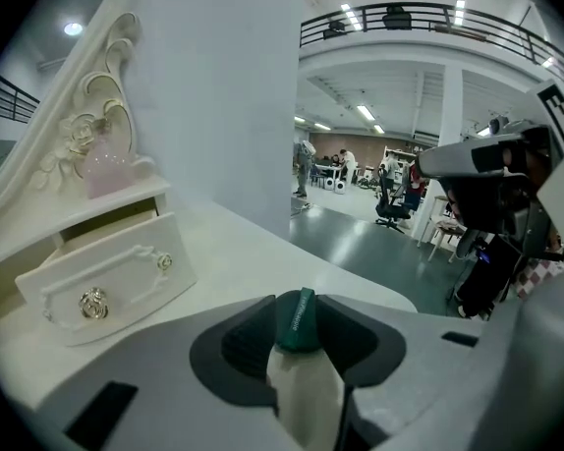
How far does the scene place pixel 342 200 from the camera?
373.0cm

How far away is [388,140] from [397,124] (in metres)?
0.670

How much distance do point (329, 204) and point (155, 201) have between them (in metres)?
3.499

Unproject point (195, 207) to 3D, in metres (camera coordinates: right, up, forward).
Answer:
(-0.207, 0.042, 0.328)

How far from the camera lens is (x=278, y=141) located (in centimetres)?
47.2

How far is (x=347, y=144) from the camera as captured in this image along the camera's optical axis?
4.779m

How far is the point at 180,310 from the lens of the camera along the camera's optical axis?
4.31 inches

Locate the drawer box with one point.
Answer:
(104, 275)

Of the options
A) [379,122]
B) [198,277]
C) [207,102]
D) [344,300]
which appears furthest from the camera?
[379,122]

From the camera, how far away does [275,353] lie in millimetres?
87

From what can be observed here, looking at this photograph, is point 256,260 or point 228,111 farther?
point 228,111

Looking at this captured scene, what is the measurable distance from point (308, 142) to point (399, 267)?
10.931 ft

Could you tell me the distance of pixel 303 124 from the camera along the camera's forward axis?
169.61 inches

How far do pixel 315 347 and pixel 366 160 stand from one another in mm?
6019

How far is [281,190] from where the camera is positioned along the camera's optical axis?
0.567 m

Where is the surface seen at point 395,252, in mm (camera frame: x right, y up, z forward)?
(1632, -390, 1785)

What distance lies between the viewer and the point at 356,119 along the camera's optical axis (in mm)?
3908

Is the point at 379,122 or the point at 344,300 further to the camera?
the point at 379,122
